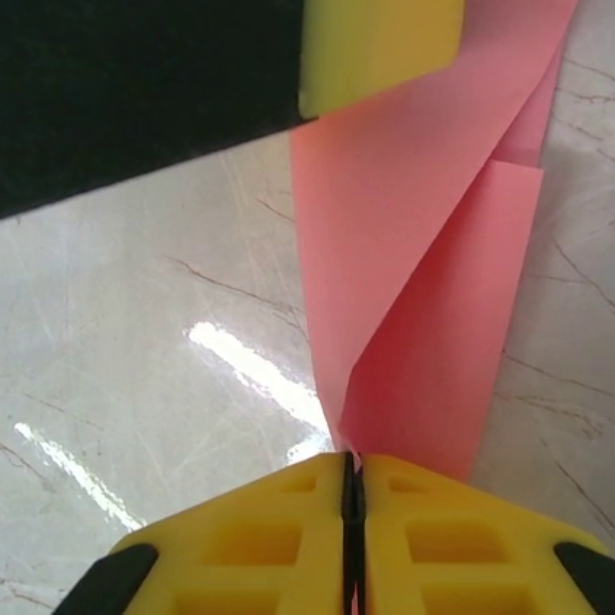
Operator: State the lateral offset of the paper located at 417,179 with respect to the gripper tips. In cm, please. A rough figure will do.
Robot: Right 1 centimetre
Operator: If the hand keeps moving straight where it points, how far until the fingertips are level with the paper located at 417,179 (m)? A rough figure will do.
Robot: 0.02 metres
